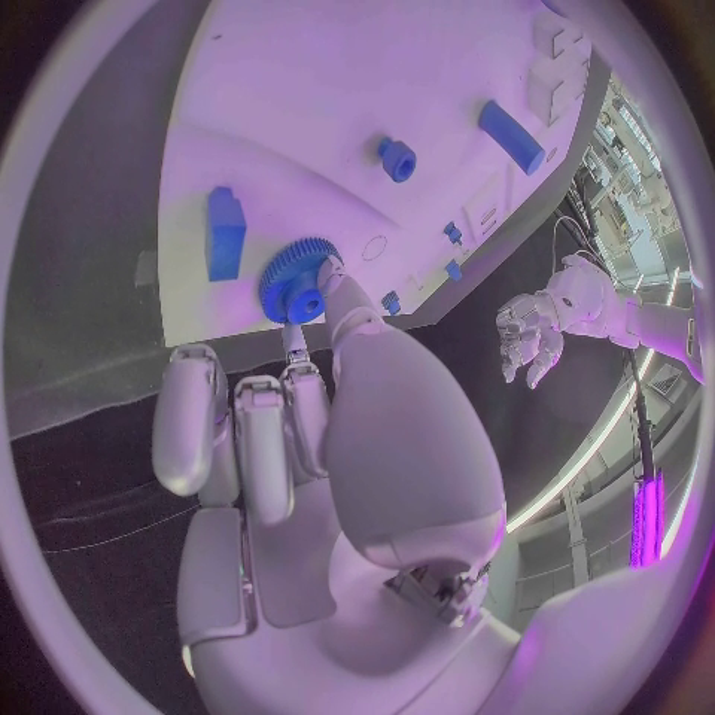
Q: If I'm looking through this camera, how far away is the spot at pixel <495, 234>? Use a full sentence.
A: The scene depth at the spot at pixel <495, 234> is 28.0 centimeters.
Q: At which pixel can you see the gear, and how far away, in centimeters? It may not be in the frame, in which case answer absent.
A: <297, 282>, 11.5 centimeters
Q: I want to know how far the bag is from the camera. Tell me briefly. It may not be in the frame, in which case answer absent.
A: absent
